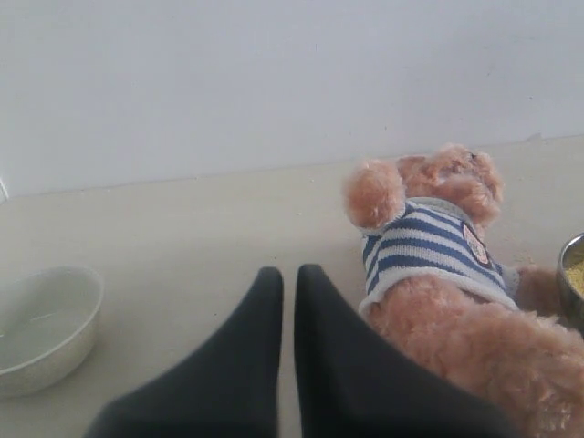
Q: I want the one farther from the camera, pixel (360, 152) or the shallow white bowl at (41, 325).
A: Probably pixel (360, 152).
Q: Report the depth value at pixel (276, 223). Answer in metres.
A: The camera is 0.589 m from pixel (276, 223).
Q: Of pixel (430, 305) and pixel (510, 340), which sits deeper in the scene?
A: Pixel (430, 305) is more distant.
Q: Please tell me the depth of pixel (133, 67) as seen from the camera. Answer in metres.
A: Roughly 0.672 m.
